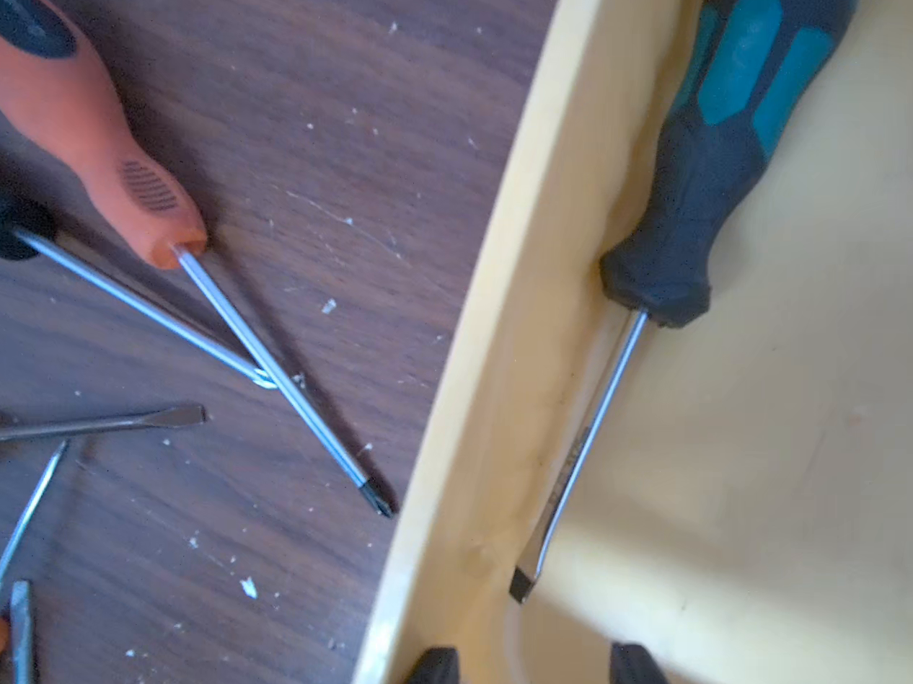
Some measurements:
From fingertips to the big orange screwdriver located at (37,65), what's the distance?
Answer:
0.198m, roughly.
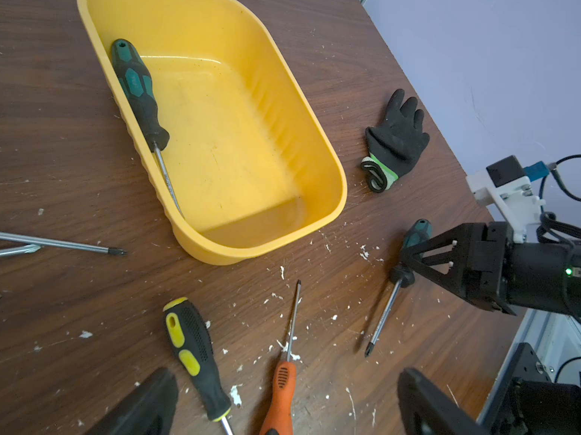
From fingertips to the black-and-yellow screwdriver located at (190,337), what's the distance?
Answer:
0.105m, roughly.
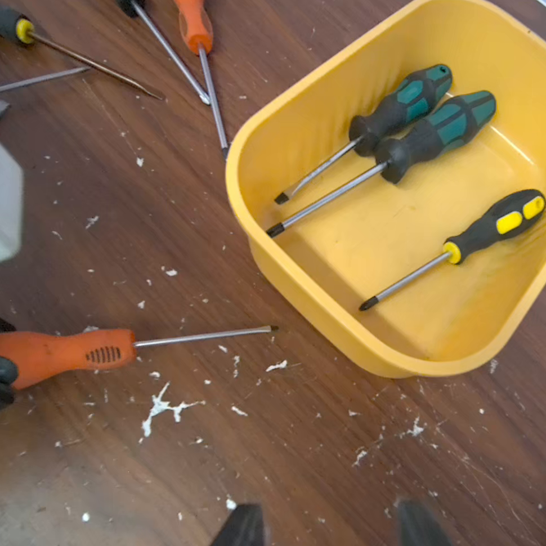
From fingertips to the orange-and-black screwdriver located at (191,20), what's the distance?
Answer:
0.344m, roughly.
